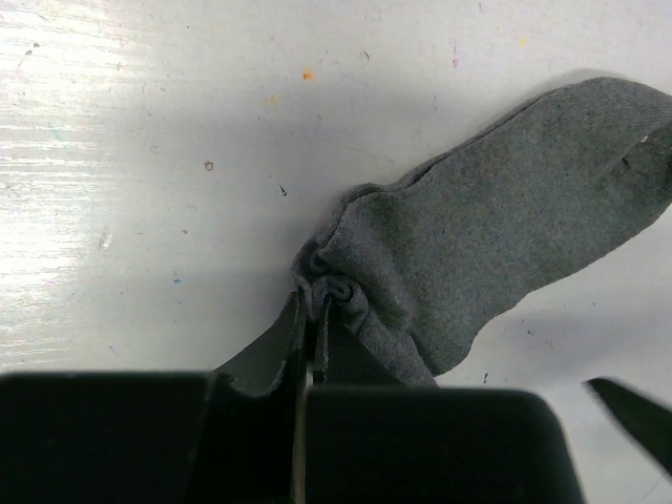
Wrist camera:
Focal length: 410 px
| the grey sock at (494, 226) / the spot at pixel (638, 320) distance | 6 inches |
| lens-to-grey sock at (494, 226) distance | 7 inches |
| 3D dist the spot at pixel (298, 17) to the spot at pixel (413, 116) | 2 inches |
